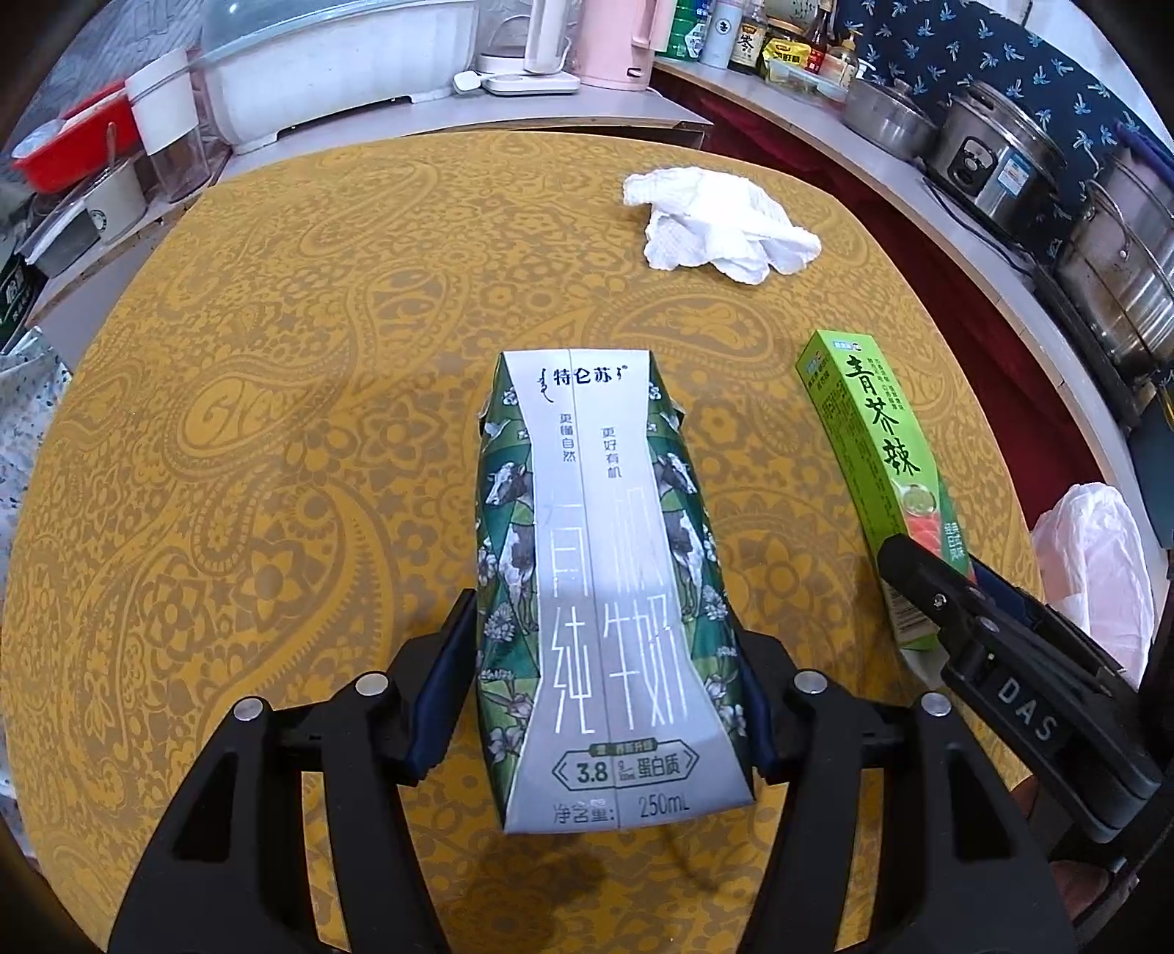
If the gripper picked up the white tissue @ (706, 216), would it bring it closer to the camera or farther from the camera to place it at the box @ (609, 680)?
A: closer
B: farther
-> A
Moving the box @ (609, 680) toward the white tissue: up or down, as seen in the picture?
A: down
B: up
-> B
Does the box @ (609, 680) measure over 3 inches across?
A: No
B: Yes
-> A
